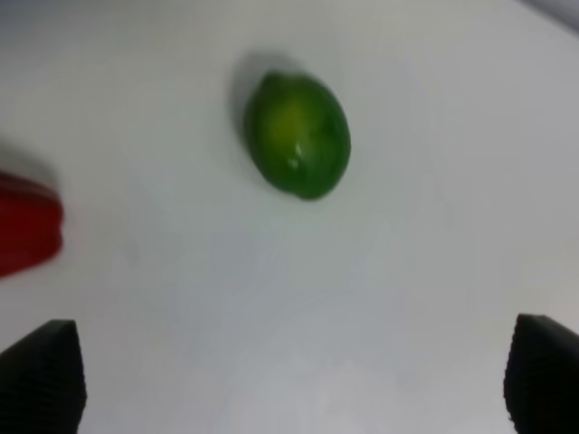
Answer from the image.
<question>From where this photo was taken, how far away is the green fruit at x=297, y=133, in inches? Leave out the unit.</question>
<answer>12.7</answer>
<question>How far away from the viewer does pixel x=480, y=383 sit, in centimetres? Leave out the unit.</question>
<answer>41.9</answer>
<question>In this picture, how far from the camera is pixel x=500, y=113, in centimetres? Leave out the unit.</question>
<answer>41.9</answer>
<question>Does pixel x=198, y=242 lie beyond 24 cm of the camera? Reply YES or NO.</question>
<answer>YES</answer>
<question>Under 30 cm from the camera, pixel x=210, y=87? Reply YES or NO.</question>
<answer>NO</answer>
